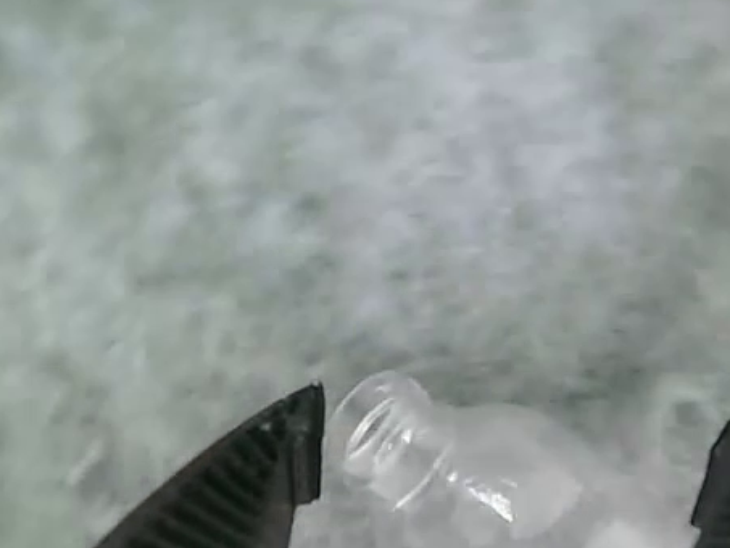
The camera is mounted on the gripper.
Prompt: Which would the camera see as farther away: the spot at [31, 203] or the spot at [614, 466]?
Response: The spot at [614, 466] lies farther out.

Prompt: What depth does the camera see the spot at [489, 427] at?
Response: Around 14.6 cm.

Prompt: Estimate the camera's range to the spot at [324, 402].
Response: I'd estimate 13.7 cm.

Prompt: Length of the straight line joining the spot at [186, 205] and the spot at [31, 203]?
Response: That's roughly 2.5 cm.

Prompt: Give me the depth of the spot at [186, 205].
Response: The camera is 12.7 cm from the spot at [186, 205].

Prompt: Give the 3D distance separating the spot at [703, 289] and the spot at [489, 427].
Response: Somewhere around 5.1 cm.

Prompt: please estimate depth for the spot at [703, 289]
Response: Estimated at 14.4 cm.

